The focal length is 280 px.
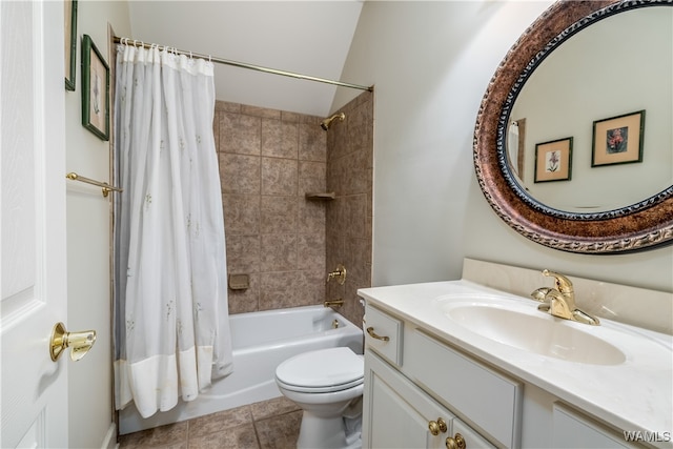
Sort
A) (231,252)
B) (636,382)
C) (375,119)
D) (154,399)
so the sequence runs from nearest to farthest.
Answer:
(636,382)
(154,399)
(375,119)
(231,252)

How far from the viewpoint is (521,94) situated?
1.01m

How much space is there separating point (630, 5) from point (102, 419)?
2.45 meters

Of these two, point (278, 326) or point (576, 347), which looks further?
point (278, 326)

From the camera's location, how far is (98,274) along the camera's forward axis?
122cm

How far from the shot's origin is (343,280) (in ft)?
7.40

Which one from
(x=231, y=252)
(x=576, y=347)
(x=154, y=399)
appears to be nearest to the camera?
(x=576, y=347)

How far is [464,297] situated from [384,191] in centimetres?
93

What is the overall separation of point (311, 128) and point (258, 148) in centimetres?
53

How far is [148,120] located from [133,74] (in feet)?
0.86

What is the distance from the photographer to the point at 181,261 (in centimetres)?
147

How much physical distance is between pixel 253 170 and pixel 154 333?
1422 mm

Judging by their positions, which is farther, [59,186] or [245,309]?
[245,309]

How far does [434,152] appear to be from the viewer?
1.38 meters

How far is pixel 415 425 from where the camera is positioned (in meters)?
0.78

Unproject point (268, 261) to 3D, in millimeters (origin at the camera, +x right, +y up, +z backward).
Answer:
(-596, -324, -2479)

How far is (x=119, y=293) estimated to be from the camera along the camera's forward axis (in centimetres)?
146

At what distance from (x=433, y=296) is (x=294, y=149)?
1.95 metres

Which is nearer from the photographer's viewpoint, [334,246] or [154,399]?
[154,399]

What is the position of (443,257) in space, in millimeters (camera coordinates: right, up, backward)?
(506, -154, -1335)

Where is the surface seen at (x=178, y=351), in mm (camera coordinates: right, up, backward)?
(-846, -680, -1506)

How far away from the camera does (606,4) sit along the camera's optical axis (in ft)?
2.61

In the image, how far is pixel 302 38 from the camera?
80.3 inches
